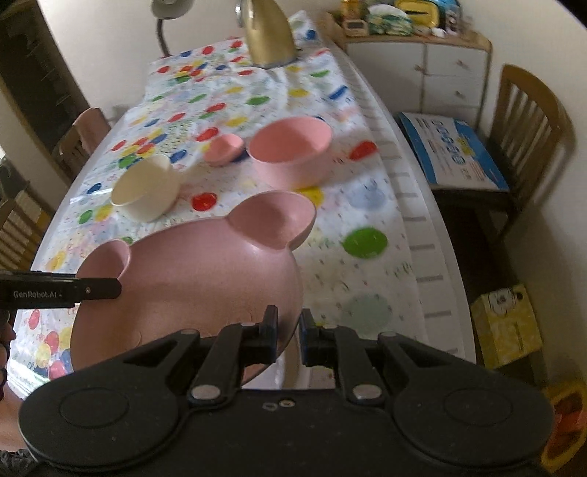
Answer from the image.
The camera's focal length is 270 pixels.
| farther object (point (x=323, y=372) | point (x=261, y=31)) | point (x=261, y=31) |
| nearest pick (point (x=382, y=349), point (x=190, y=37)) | point (x=382, y=349) |
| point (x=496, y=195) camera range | 64.2 cm |
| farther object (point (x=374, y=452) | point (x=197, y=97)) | point (x=197, y=97) |
